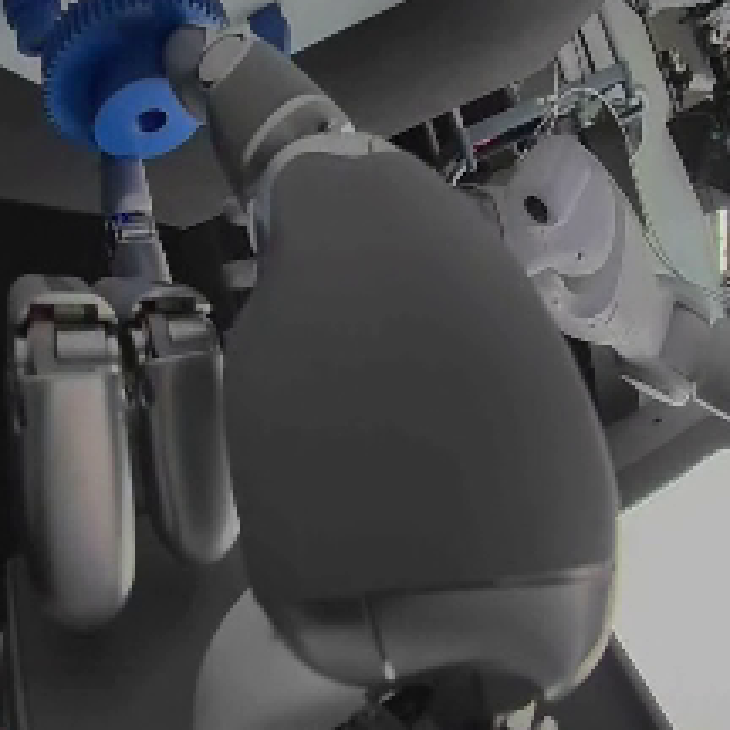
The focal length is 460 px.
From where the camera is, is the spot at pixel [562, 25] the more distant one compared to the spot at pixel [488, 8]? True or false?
True
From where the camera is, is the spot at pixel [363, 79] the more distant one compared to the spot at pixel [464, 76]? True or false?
False
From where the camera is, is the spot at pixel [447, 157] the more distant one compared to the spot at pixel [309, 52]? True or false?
True
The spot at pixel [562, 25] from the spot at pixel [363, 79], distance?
10.7in
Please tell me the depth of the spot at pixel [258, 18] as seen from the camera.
7.6in
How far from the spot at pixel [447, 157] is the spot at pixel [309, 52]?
53.5in
